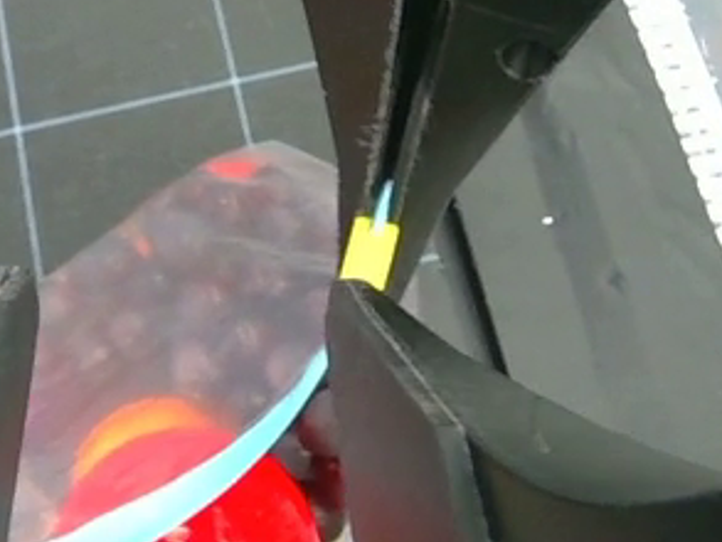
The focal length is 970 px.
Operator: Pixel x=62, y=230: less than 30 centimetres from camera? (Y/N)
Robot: N
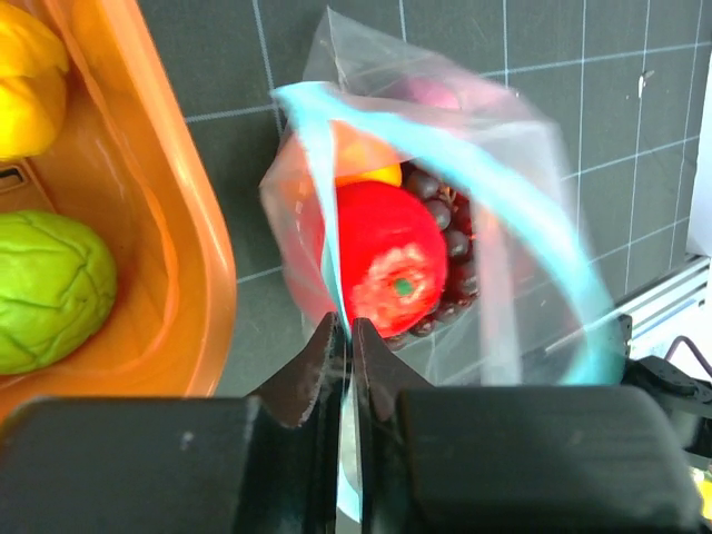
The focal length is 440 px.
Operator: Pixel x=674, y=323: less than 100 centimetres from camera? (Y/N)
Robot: Y
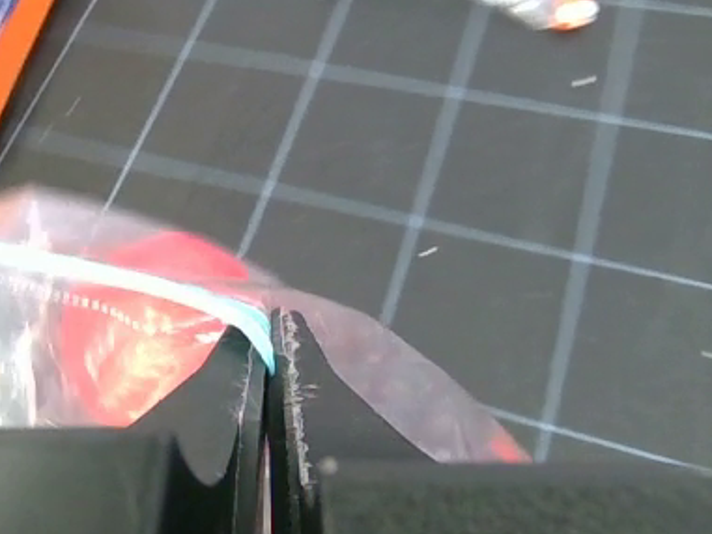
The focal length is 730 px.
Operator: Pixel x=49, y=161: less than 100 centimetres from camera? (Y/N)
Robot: Y
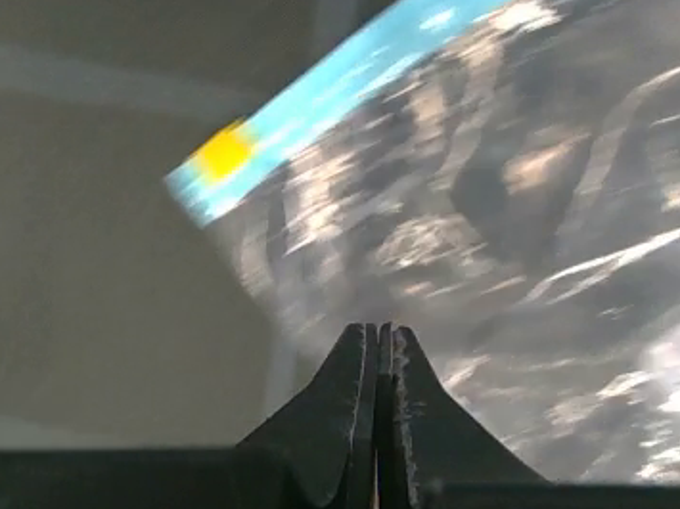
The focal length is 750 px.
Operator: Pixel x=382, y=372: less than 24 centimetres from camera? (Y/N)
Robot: Y
